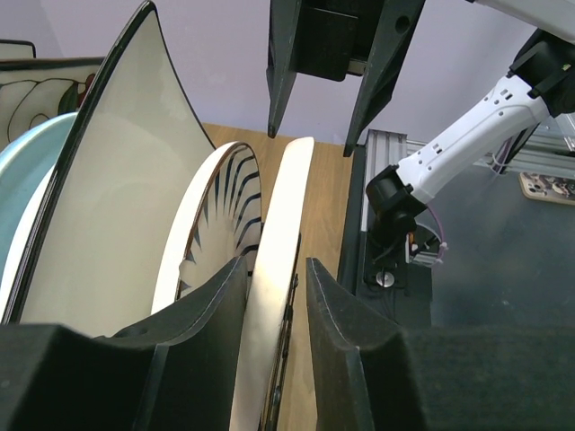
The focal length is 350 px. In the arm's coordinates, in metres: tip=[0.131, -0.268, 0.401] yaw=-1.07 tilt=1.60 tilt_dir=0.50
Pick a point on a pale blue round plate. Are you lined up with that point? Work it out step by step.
Pale blue round plate: at (27, 159)
Going straight down, the gripper lands at: (274, 264)
Offset right in the picture ≈ -0.123 m
Offset up in the picture ≈ 0.051 m
Picture right, in the arm's axes = (cos(yaw), sin(yaw)) = (cos(-1.07), sin(-1.07)) = (0.480, -0.877)
Picture up, in the arm's axes = (-sin(yaw), cos(yaw)) = (0.877, 0.480)
Move = offset right * picture right + offset up * picture up = -0.123 * (0.480, -0.877) + 0.051 * (0.877, 0.480) = (-0.014, 0.132) m
Target = tip + move = (0.131, -0.268) + (-0.014, 0.132) = (0.117, -0.136) m
Distance to move = sqrt((-0.014)^2 + 0.132^2) = 0.133 m
Lined up (within 0.02 m)? 0.133 >= 0.02, so no
